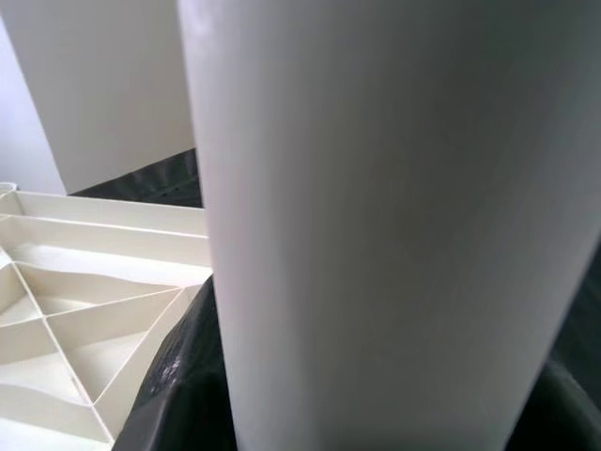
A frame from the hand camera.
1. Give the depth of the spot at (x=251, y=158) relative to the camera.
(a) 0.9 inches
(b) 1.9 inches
(b)
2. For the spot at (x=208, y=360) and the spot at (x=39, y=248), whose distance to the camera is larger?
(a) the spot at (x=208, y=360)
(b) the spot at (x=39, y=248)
(b)
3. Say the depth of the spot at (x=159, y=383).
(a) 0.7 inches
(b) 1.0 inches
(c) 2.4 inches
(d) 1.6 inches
(c)
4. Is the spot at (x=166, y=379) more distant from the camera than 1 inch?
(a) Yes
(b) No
(a)
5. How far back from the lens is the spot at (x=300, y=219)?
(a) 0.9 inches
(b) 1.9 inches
(b)
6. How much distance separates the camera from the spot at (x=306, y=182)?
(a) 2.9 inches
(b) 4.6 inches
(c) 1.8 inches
(c)
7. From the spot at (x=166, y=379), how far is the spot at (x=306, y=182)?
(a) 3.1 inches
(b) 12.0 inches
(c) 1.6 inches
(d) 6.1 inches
(c)
